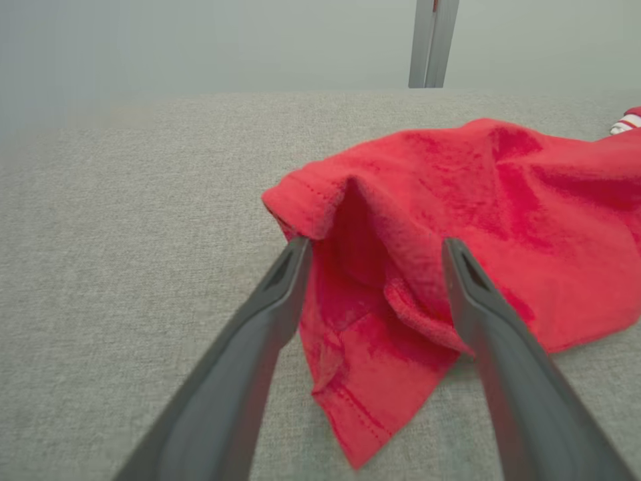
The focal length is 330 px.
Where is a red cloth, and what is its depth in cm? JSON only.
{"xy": [590, 221], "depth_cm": 17.4}
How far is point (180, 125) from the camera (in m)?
0.294
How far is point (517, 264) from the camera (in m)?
0.163
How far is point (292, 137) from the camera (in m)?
0.273
